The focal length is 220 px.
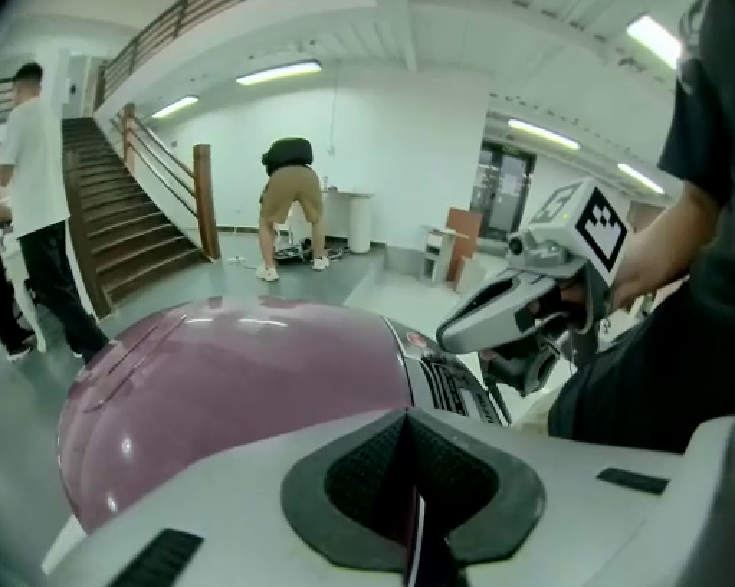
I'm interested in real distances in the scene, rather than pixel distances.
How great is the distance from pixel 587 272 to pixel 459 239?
109.31 inches

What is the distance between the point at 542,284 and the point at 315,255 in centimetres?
225.1

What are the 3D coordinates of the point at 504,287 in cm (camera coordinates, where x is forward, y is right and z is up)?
(18.9, 13.5, 0.8)

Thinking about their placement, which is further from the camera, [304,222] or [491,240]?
[491,240]

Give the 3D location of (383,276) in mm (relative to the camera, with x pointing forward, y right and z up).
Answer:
(2764, 200, 214)

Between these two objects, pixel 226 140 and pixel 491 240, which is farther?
pixel 491 240

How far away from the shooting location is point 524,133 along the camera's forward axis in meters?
2.89

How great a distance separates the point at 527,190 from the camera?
3.96 meters

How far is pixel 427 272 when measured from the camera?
273.8 centimetres

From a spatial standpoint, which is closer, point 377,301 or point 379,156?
point 377,301

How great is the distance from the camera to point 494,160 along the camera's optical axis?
3.96 meters

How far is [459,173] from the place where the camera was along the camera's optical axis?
241.9 cm

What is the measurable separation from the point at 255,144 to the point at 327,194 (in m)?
1.48

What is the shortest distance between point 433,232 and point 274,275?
1.81 meters

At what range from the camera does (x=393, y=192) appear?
107.37 inches

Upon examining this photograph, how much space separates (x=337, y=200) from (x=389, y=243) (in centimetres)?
93.7

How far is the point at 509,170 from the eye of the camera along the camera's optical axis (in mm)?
3938

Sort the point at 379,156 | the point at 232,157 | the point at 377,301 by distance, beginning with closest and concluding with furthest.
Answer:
the point at 377,301 → the point at 379,156 → the point at 232,157

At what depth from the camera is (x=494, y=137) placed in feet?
10.85

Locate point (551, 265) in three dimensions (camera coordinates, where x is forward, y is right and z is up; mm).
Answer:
(140, 151, 26)

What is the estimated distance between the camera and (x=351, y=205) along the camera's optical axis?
2.53 m

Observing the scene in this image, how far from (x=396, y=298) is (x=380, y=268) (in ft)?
1.98

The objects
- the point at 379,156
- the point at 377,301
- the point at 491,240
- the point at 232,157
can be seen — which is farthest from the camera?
the point at 491,240
